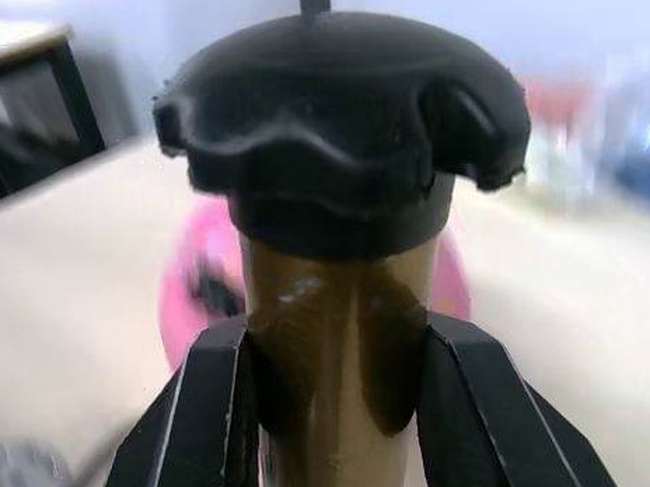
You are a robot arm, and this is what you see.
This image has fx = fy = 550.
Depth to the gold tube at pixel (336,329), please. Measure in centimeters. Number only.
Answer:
7.4
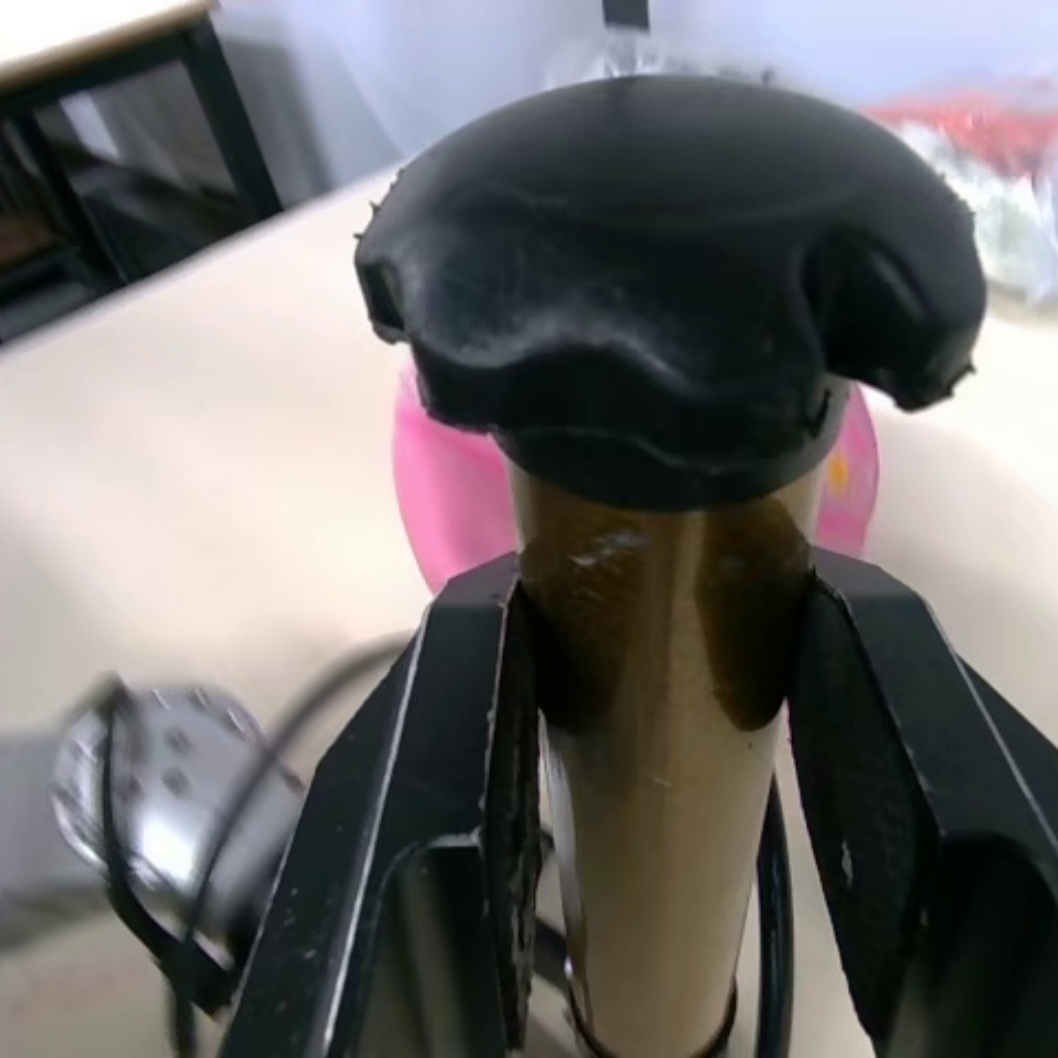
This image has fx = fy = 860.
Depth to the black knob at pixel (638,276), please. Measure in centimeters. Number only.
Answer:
5.8
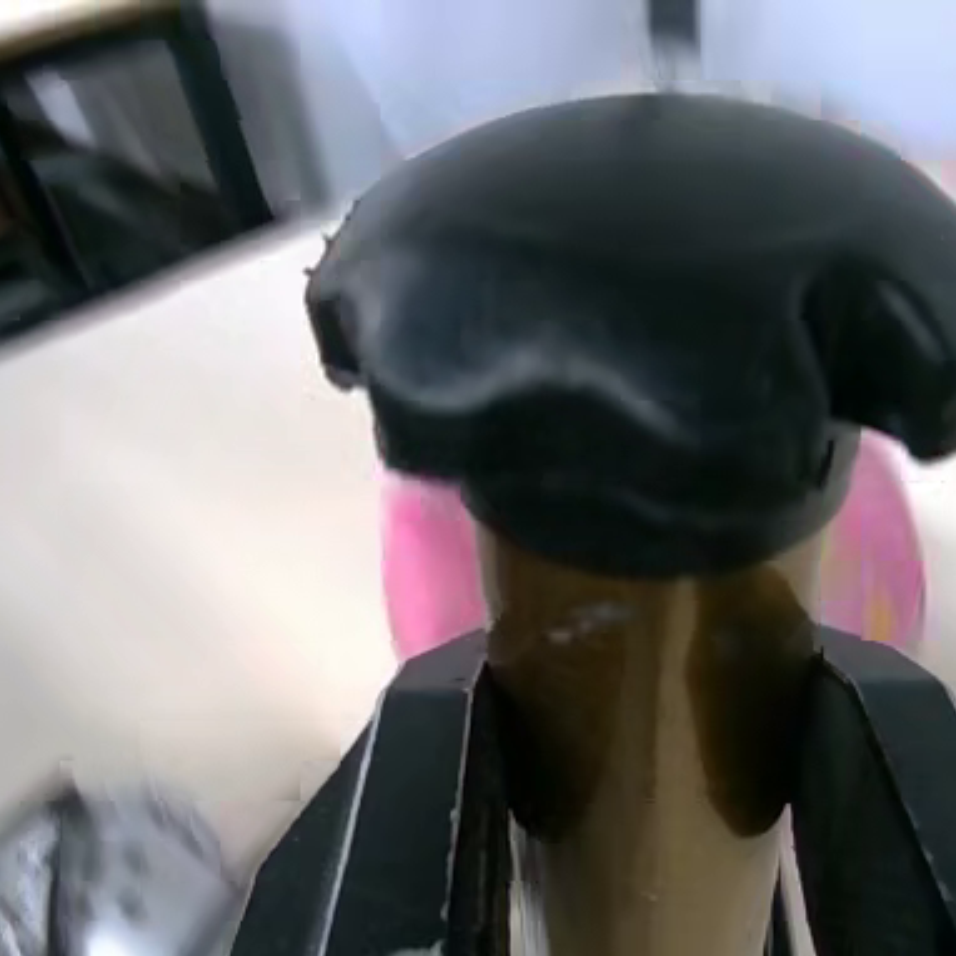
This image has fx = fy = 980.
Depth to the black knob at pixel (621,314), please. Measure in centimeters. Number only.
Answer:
5.8
